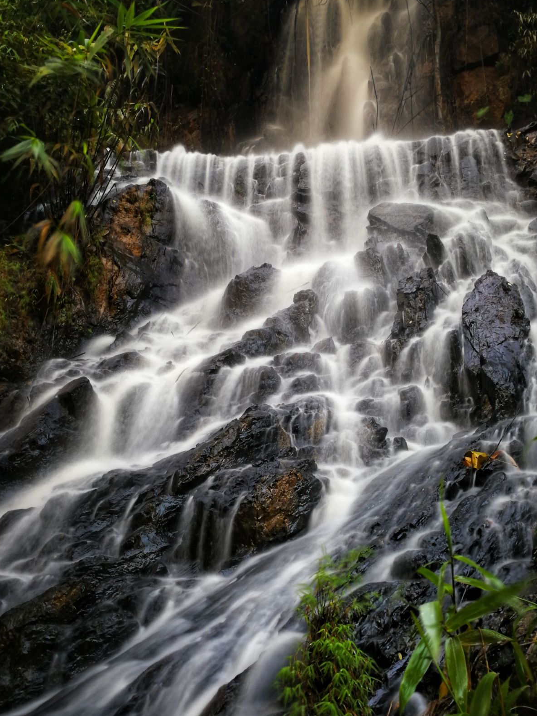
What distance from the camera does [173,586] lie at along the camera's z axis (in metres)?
4.63

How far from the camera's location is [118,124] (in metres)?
9.06

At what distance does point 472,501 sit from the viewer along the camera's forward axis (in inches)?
169

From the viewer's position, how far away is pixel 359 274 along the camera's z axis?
32.7 feet

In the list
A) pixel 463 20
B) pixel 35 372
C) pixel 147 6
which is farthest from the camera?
pixel 463 20

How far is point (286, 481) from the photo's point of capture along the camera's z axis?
5.23 meters

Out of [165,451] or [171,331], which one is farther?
[171,331]

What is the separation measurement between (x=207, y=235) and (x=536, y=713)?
1077cm

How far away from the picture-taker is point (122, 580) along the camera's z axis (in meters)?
4.65

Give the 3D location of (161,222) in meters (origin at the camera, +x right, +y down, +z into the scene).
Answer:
(-1.94, -2.45, 11.23)

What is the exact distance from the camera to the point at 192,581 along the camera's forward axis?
4721 millimetres

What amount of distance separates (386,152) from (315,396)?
26.9 ft

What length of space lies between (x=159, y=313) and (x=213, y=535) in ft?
19.9

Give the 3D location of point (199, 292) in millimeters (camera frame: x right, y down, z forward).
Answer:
(-1250, -1185, 11210)

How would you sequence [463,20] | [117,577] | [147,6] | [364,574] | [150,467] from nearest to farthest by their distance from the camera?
1. [364,574]
2. [117,577]
3. [150,467]
4. [147,6]
5. [463,20]

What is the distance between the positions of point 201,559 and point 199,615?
821mm

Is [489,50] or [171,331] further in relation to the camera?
[489,50]

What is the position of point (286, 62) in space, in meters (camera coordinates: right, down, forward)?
(0.51, -8.50, 18.07)

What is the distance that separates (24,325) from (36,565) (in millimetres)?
4795

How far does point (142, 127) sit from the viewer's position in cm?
1226

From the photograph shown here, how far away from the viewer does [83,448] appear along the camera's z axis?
7223 mm

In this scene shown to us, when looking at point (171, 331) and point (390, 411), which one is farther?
point (171, 331)

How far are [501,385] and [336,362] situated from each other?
238 cm
